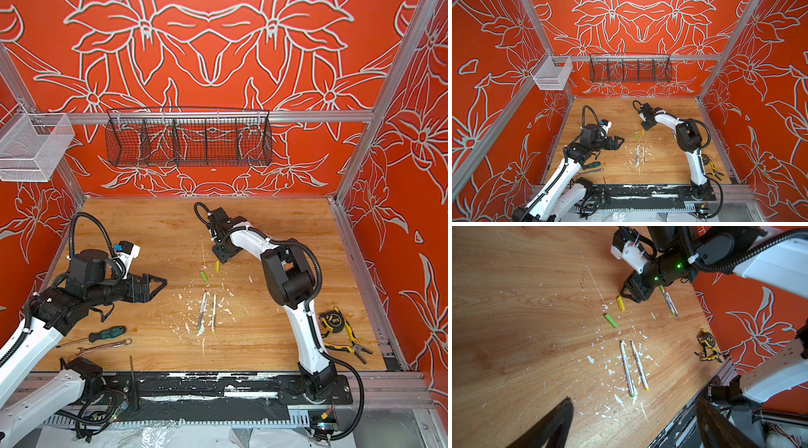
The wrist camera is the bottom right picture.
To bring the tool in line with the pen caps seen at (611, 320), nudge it left.
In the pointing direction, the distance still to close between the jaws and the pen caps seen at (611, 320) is 25 cm.
